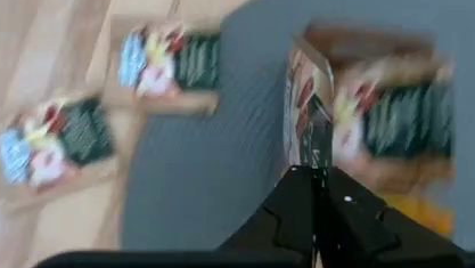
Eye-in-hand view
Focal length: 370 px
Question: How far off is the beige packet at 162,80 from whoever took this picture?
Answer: 0.242 metres

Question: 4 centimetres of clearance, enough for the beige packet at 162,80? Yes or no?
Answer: no

